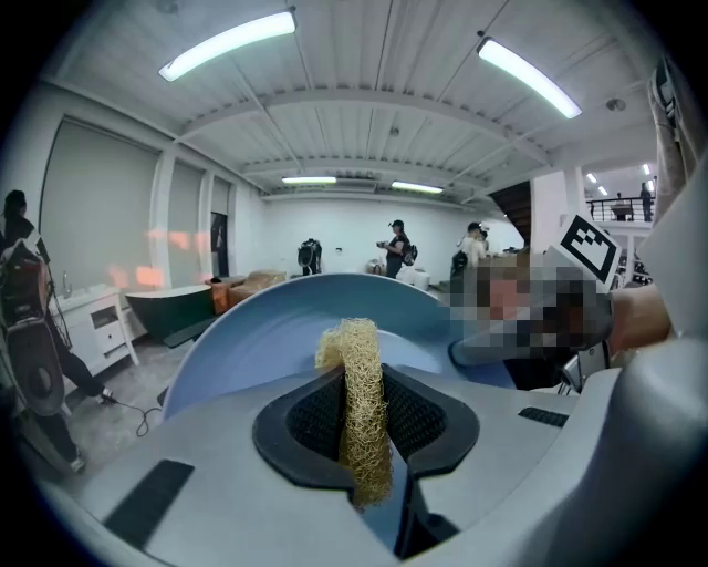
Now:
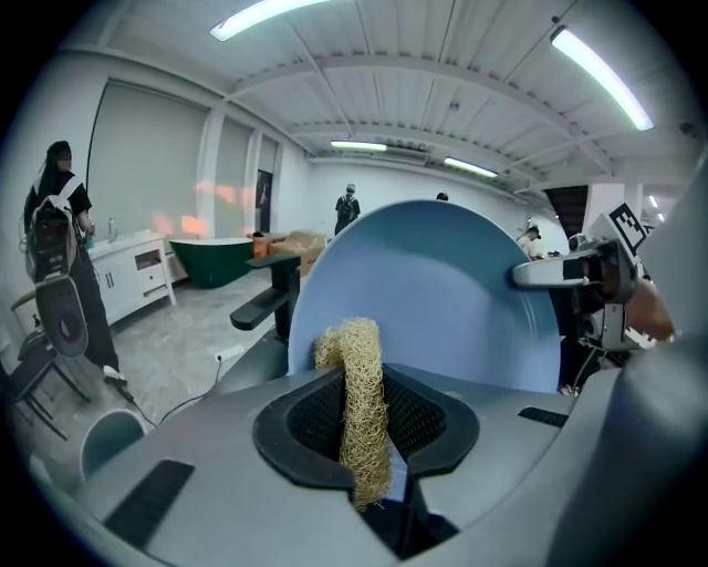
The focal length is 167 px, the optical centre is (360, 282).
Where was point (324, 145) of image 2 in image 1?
[277, 182]
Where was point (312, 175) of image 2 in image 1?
[267, 213]
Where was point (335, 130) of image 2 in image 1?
[285, 166]
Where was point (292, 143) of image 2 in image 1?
[245, 182]
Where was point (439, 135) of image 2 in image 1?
[384, 161]
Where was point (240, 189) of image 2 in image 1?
[195, 234]
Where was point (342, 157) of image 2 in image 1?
[295, 193]
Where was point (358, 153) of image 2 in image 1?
[311, 187]
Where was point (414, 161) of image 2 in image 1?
[364, 189]
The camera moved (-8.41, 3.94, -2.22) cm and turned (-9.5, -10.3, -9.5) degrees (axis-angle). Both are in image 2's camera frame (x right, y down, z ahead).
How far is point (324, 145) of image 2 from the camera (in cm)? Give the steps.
Same point in image 1: (277, 182)
Lens distortion: too large to triangulate
Estimated depth ≈ 362.7 cm
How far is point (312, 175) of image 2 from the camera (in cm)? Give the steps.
Same point in image 1: (267, 213)
Lens distortion: too large to triangulate
Estimated depth ≈ 426.6 cm
